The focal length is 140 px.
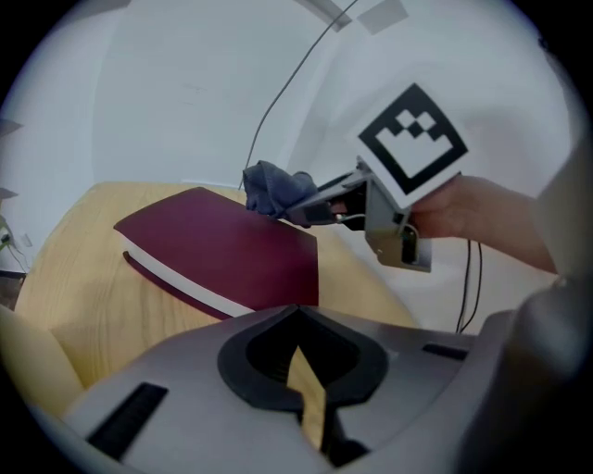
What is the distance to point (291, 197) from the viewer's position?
16.4 cm

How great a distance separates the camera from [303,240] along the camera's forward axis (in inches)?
8.15

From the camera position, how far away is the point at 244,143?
0.408 m

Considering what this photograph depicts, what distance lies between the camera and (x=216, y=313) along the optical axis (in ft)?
0.346

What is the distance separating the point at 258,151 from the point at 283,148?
0.092 metres

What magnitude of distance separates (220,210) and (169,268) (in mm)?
110

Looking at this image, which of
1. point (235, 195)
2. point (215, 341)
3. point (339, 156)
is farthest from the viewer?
point (339, 156)

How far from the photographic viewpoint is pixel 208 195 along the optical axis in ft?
0.639

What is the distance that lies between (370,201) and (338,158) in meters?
0.392

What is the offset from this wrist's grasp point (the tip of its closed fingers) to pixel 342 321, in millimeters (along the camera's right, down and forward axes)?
(18, -4, -39)

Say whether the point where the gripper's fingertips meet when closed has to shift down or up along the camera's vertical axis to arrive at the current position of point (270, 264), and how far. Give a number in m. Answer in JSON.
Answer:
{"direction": "up", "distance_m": 0.024}

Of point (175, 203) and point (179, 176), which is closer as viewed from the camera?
point (175, 203)

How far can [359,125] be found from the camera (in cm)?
7.0

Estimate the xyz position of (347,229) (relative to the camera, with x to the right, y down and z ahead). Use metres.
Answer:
(0.153, -0.021, 0.400)

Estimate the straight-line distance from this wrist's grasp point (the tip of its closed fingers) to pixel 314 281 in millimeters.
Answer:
38

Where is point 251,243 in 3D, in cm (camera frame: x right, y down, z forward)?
(-5.0, 0.9, 15.3)

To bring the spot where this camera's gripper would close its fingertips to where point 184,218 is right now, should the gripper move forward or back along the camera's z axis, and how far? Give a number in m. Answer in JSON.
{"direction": "forward", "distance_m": 0.025}

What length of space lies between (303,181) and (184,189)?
285 mm

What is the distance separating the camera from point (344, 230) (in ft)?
1.342

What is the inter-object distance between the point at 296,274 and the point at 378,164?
0.398ft

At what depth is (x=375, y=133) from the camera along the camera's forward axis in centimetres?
6.7

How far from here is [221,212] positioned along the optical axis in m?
0.177

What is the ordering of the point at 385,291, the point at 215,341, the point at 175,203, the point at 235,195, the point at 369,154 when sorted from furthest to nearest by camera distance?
1. the point at 235,195
2. the point at 385,291
3. the point at 175,203
4. the point at 369,154
5. the point at 215,341

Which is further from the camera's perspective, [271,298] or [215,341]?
[271,298]

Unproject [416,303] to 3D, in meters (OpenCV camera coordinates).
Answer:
(0.283, 0.159, 0.251)

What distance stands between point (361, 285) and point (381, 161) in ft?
0.808

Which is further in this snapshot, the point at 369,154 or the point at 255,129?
the point at 255,129
